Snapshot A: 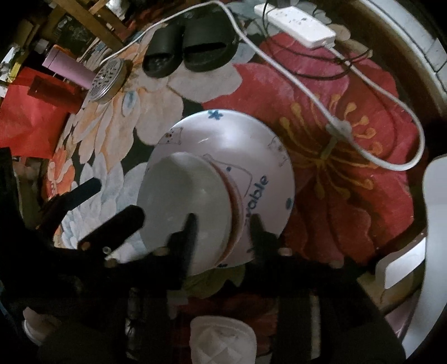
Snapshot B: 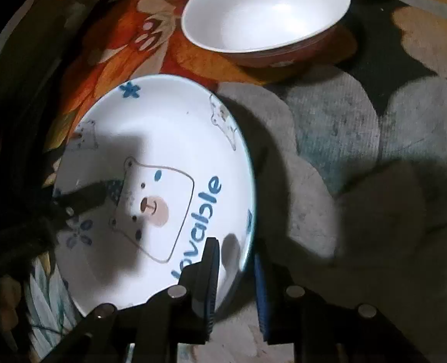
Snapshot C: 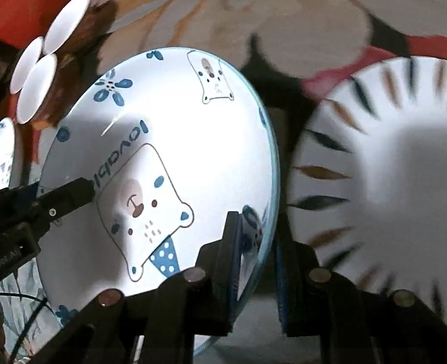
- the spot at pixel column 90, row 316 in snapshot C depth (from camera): 6.2 centimetres
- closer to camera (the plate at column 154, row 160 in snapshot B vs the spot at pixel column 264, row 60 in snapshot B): The spot at pixel column 264, row 60 in snapshot B
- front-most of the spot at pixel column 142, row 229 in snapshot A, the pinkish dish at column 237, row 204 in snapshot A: The pinkish dish at column 237, row 204 in snapshot A
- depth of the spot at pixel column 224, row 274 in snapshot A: 22.0 centimetres
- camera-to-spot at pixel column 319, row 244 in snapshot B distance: 12.3 centimetres
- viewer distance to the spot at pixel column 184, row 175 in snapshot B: 15.1 centimetres
